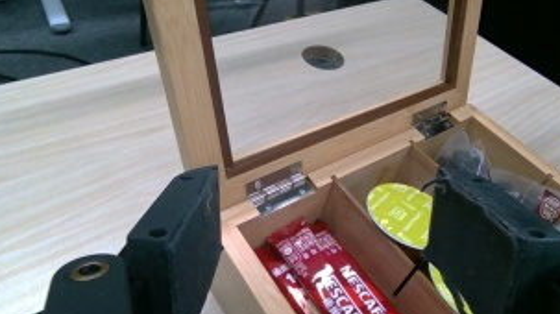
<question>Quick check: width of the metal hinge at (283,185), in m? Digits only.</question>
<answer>0.020</answer>
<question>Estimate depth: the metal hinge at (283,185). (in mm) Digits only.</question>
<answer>231</answer>
